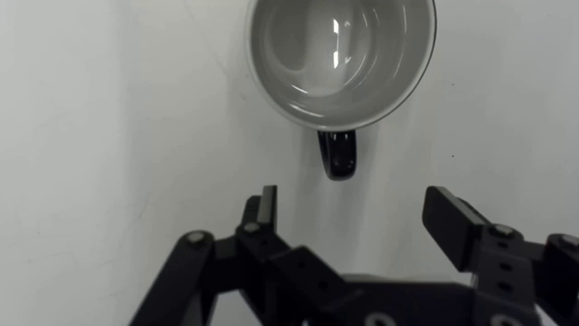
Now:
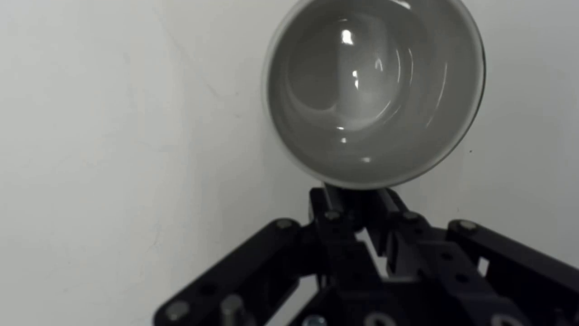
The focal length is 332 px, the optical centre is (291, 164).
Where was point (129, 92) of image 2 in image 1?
[132, 60]
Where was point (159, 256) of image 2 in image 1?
[141, 232]
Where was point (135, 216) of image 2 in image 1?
[120, 189]
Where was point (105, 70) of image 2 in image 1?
[108, 33]
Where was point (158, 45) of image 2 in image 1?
[171, 15]
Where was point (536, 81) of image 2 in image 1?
[513, 102]
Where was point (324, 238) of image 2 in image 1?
on the gripper
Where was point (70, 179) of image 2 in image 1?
[52, 144]
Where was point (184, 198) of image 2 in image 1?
[176, 176]
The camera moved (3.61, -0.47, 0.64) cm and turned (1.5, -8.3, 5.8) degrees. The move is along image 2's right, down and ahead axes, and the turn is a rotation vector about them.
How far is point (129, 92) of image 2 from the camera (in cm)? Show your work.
Match in image 1: (132, 60)
Lens distortion: small
Corrected for the turn = (132, 60) rotated by (-1.5, 8.3, -5.8) degrees = (180, 88)
Disparity in x = 180 - 129 = 51 px
Pixels from centre = 180 - 291 = -111 px
Depth = (focal length * move right - pixels from centre * move ahead) / disparity = (332 * 3.61 - (-111) * 0.64) / 51 = (1198.52 - (-71.04)) / 51 = 1269.56 / 51 = 24.9 cm
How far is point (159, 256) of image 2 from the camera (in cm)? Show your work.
Match in image 1: (141, 232)
Lens distortion: small
Corrected for the turn = (141, 232) rotated by (-1.5, 8.3, -5.8) degrees = (202, 249)
Disparity in x = 202 - 159 = 43 px
Pixels from centre = 202 - 291 = -89 px
Depth = (focal length * move right - pixels from centre * move ahead) / disparity = (332 * 3.61 - (-89) * 0.64) / 43 = (1198.52 - (-56.96)) / 43 = 1255.48 / 43 = 29.2 cm
